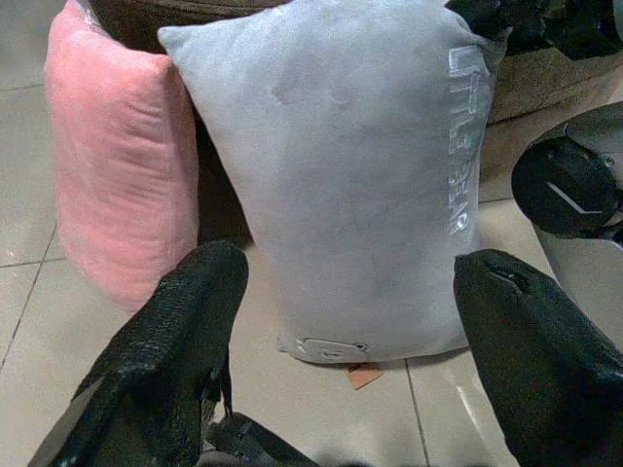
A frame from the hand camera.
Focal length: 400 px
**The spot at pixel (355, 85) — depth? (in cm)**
About 28.1 cm.

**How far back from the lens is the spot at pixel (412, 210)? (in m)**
That's 0.329 m.

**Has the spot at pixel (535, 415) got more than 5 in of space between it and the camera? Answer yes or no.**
no

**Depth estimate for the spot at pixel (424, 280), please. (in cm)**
About 38.5 cm from the camera.

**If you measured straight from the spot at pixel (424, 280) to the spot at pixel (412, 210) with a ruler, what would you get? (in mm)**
They're about 90 mm apart.

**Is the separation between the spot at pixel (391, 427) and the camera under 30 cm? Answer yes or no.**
no

